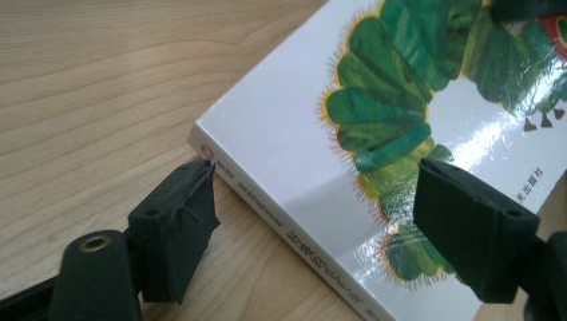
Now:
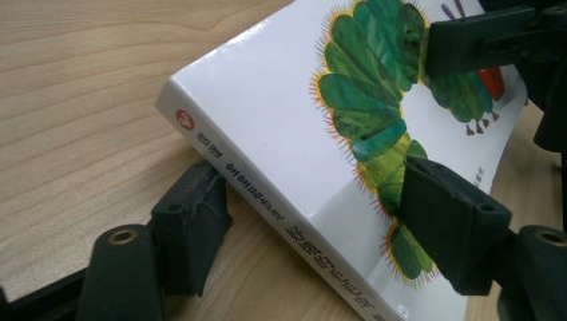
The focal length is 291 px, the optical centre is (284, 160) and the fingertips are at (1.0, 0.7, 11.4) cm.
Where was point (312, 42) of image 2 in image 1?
[325, 58]
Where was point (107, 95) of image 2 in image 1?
[159, 103]
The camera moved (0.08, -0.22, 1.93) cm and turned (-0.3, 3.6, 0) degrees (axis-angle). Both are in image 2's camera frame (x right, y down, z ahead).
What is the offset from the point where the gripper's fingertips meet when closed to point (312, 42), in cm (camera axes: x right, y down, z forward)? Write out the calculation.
In image 1: (325, 58)
Lens distortion: small
Corrected for the turn = (325, 58) rotated by (0.3, -3.6, 0) degrees = (307, 57)
Disparity in y = 57 - 42 = 15 px
Pixels from centre = 57 - 160 = -103 px
Depth = (focal length * move down - pixels from centre * move ahead) / disparity = (291 * (-0.22) - (-103) * 1.93) / 15 = (-64.02 - (-198.79)) / 15 = 134.77 / 15 = 9.0 cm
Right of the camera = (x - centre x) * depth / focal length = (312 - 284) * 9.0 / 291 = 0.9 cm
Down from the camera = (y - centre y) * depth / focal length = (42 - 160) * 9.0 / 291 = -3.6 cm
From the fingertips = (right, down, depth) - fingertips = (0.9, -3.6, 9.0) - (1.0, 0.7, 11.4) = (-0.1, -4.3, -2.4) cm
Is that point where the fingertips would close? no
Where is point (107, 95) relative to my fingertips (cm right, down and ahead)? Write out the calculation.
In image 1: (159, 103)
Lens distortion: small
Corrected for the turn = (159, 103) rotated by (0.3, -3.6, 0) degrees = (137, 100)
Disparity in x = 137 - 107 = 30 px
Pixels from centre = 137 - 284 = -147 px
Depth = (focal length * move right - pixels from centre * move ahead) / disparity = (291 * 0.08 - (-147) * 1.93) / 30 = (23.28 - (-283.71)) / 30 = 306.99 / 30 = 10.2 cm
Right of the camera = (x - centre x) * depth / focal length = (107 - 284) * 10.2 / 291 = -6.2 cm
Down from the camera = (y - centre y) * depth / focal length = (95 - 160) * 10.2 / 291 = -2.3 cm
From the fingertips = (right, down, depth) - fingertips = (-6.2, -2.3, 10.2) - (1.0, 0.7, 11.4) = (-7.2, -3.0, -1.2) cm
Is that point where the fingertips would close? no
